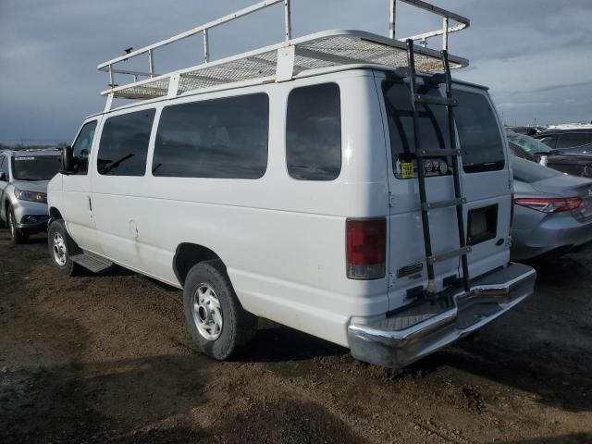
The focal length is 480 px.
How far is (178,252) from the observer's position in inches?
167

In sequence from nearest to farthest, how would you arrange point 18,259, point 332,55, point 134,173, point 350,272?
point 350,272 → point 332,55 → point 134,173 → point 18,259

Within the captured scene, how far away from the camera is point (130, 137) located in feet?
16.1

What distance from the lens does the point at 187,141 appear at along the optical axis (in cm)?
412

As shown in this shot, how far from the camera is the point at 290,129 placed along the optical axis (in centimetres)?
322

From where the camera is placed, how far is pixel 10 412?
338cm

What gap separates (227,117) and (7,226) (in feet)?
27.7

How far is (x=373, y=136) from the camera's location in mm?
2850

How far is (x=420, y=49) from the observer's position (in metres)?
3.50

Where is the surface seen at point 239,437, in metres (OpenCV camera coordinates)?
(-0.36, 1.36, 3.06)

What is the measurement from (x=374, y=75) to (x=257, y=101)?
0.94 meters

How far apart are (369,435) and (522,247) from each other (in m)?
3.35

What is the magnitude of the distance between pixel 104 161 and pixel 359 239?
3.59m

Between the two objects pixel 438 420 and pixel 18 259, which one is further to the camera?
pixel 18 259

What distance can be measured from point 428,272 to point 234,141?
1.70 meters

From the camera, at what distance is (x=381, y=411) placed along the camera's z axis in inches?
130

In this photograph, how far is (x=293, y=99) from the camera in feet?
10.6

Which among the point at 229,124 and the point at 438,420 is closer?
the point at 438,420

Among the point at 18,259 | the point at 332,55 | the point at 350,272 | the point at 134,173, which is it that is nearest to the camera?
the point at 350,272

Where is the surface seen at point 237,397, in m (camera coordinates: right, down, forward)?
(-0.43, 1.27, 3.53)

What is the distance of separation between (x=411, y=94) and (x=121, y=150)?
320 centimetres

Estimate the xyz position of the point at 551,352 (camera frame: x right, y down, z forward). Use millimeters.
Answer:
(2174, 1113, 4121)
